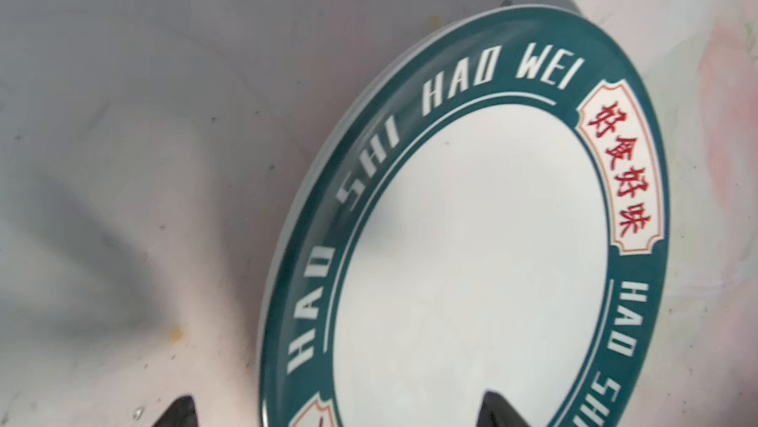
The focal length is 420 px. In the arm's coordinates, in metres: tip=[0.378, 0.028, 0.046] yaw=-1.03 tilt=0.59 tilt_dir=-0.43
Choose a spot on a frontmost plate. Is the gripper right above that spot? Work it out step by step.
Frontmost plate: pixel (471, 267)
Where the gripper would land: (300, 375)
Offset right in the image: about 0.074 m
Offset up in the image: about 0.009 m
Image right, in the arm's axes = (cos(yaw), sin(yaw)) = (cos(-1.03), sin(-1.03)) = (0.515, -0.857)
Image up, in the arm's axes = (-sin(yaw), cos(yaw)) = (0.857, 0.515)
Move = offset right * image right + offset up * image up = 0.074 * (0.515, -0.857) + 0.009 * (0.857, 0.515) = (0.046, -0.059) m
New position = tip + move = (0.378, 0.028) + (0.046, -0.059) = (0.424, -0.031) m
Length of the move = sqrt(0.046^2 + (-0.059)^2) = 0.075 m
Lined up (within 0.02 m)? 0.075 >= 0.02, so no
